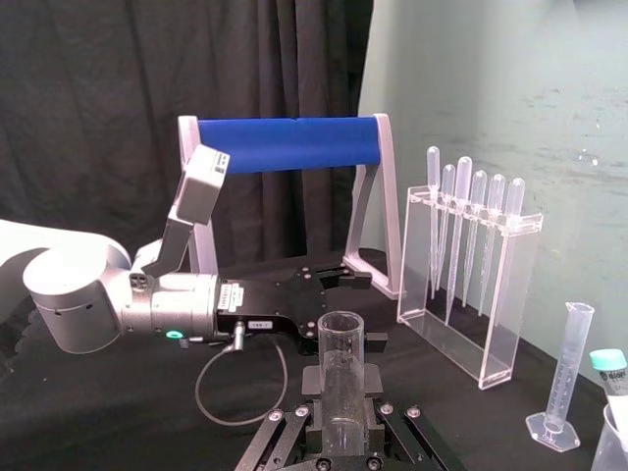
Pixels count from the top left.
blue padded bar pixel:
(289, 144)
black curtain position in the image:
(99, 88)
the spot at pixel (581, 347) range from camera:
0.32 m.
